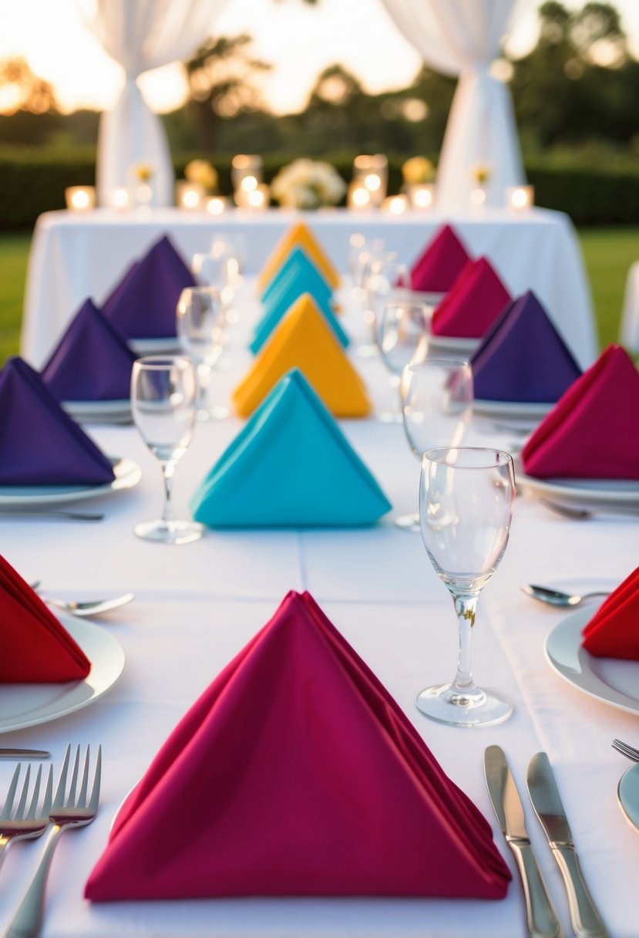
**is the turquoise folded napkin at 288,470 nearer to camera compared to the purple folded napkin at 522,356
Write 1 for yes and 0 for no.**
1

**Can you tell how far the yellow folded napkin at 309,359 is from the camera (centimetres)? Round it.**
The camera is 213 cm from the yellow folded napkin at 309,359.

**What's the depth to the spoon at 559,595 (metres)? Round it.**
It's about 1.53 m away.

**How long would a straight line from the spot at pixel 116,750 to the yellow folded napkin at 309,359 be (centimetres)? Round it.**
93 cm or so.

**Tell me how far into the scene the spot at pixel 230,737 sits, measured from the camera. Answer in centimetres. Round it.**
That's 116 cm.

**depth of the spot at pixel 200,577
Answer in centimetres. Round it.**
About 159 cm from the camera.

